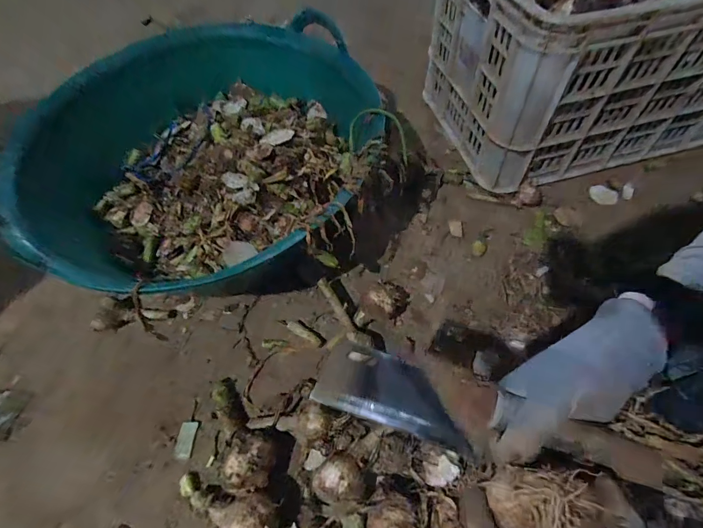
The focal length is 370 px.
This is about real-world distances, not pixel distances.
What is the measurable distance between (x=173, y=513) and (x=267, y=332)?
0.794ft

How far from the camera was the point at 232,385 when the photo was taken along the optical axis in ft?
1.703

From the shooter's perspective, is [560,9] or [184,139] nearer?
[560,9]

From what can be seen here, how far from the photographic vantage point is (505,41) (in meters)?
0.506

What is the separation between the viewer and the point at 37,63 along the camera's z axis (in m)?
1.125

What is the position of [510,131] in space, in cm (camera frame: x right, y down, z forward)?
(23.3, -19.4, 54.8)

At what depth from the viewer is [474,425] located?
0.863 feet

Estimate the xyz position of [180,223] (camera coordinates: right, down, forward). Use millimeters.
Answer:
(-267, -63, 583)

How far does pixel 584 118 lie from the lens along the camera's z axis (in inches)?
21.47

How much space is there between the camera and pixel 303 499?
44.3 centimetres

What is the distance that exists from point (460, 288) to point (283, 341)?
277mm

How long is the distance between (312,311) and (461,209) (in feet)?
0.998

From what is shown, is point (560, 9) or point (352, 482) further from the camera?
point (560, 9)

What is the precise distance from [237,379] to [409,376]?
0.337m

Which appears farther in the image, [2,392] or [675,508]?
[2,392]

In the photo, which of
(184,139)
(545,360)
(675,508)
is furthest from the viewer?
(184,139)

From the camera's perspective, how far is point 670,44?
1.538ft

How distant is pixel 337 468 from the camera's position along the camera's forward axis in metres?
0.422

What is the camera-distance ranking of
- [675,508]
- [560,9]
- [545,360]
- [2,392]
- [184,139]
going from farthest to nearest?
1. [184,139]
2. [2,392]
3. [560,9]
4. [675,508]
5. [545,360]

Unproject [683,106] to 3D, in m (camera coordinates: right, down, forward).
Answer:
(0.518, -0.246, 0.581)

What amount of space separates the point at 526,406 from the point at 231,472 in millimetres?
322

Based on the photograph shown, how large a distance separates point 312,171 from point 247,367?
291 mm

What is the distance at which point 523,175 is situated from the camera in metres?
0.616
